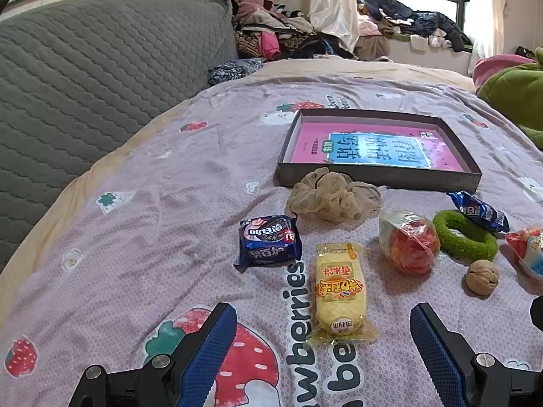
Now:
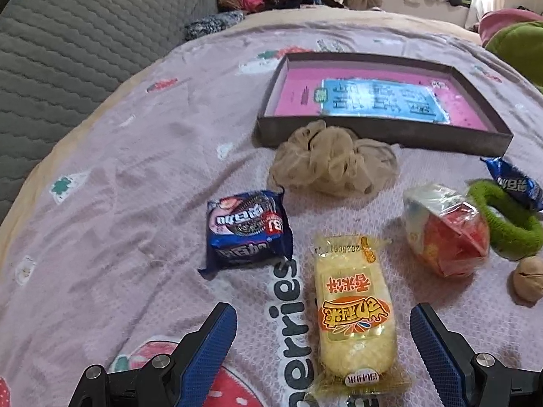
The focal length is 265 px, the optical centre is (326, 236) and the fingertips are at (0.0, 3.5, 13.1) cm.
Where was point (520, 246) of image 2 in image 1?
[472, 253]
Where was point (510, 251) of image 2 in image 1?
[465, 259]
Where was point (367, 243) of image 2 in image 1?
[352, 247]
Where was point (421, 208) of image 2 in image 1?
[388, 225]
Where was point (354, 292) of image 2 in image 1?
[340, 275]
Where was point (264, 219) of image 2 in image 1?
[283, 232]
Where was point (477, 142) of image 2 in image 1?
[450, 181]
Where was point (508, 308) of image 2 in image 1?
[460, 297]
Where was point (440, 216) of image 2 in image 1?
[399, 228]
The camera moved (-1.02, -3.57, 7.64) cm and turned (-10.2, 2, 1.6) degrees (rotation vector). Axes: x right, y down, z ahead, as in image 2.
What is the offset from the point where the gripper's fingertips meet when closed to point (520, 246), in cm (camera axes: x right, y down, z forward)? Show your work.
In image 1: (472, 253)
Lens distortion: too large to triangulate
Depth ≈ 15.9 cm
Right of the camera ≈ 14.6 cm
Down from the camera ≈ 0.8 cm
From the fingertips = (right, down, depth) − fingertips = (14.6, 0.8, 15.9) − (0.0, 3.5, 13.1) = (14.6, -2.7, 2.8) cm
Between the fingers? no
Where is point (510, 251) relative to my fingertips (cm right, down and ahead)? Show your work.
In image 1: (465, 259)
Lens distortion: too large to triangulate
Depth ≈ 16.5 cm
Right of the camera ≈ 13.9 cm
Down from the camera ≈ 1.2 cm
From the fingertips = (right, down, depth) − fingertips = (13.9, 1.2, 16.5) − (0.0, 3.5, 13.1) = (13.9, -2.3, 3.4) cm
Between the fingers? no
